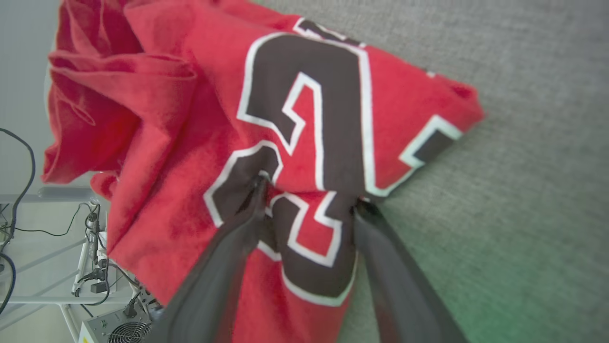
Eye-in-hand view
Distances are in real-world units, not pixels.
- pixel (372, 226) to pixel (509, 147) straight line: 1.9 in
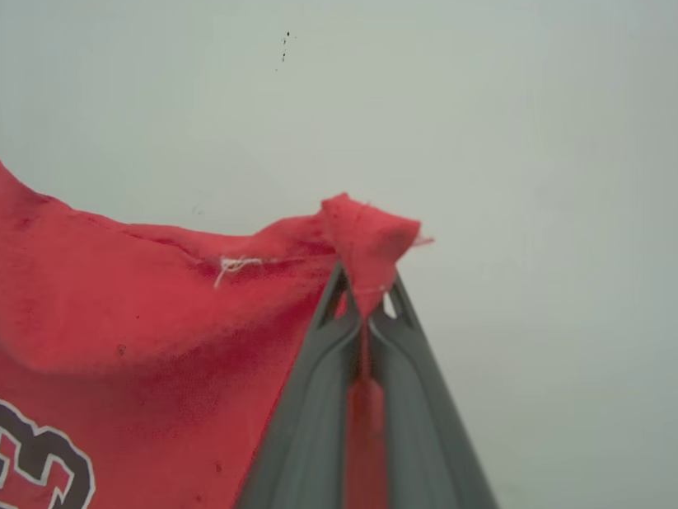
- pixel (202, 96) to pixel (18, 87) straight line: 16.4 in
